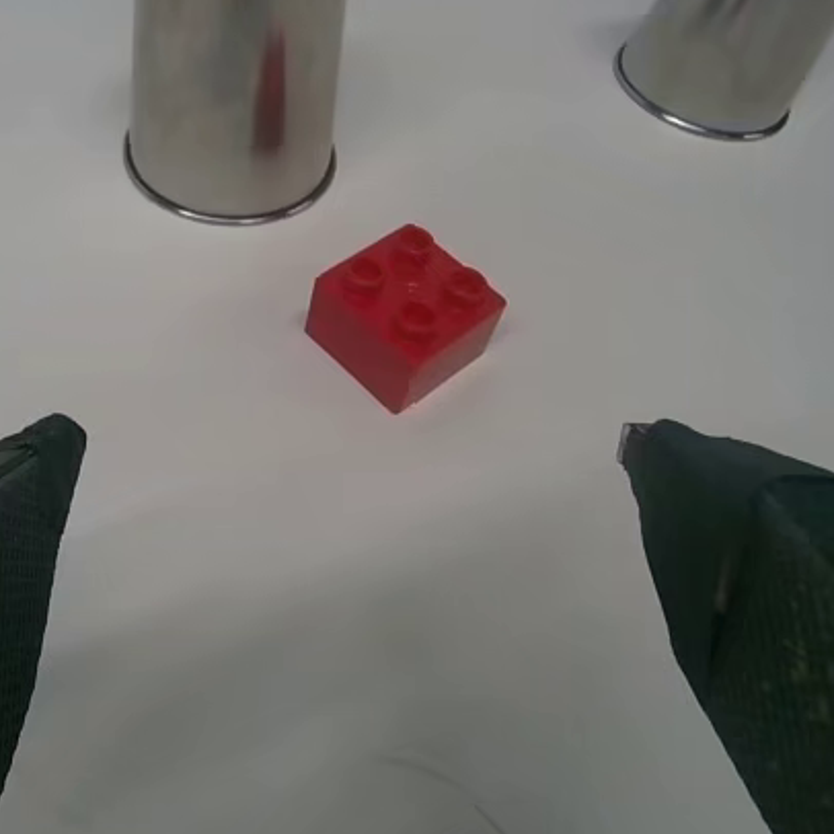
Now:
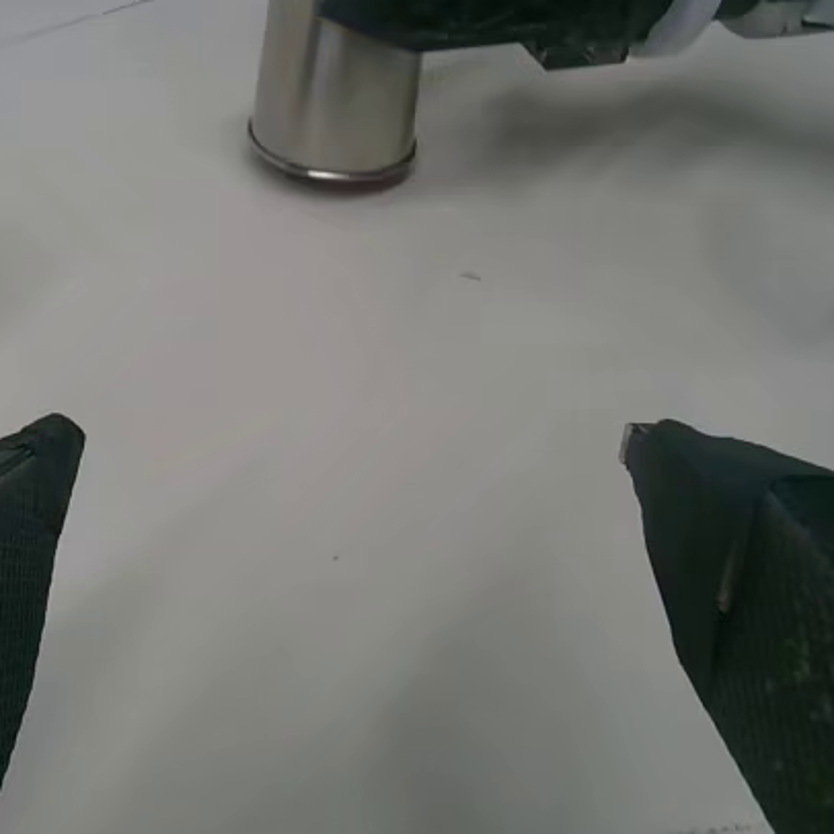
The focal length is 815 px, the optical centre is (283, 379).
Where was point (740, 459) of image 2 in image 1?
on the gripper
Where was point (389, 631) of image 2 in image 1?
hidden
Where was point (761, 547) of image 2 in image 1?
on the gripper
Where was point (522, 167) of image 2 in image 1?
out of view
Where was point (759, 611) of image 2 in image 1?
on the gripper
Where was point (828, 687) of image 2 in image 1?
on the gripper
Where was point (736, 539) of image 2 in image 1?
on the gripper
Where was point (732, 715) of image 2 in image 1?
on the gripper
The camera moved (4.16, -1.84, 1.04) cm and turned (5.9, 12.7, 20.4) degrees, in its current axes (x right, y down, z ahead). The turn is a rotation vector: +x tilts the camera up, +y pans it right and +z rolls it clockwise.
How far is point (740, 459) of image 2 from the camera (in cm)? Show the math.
In image 1: it moves with the camera, so can't triangulate
Depth: about 8.0 cm
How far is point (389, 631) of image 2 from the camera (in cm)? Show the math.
In image 1: hidden, so can't triangulate
Depth: about 15.7 cm
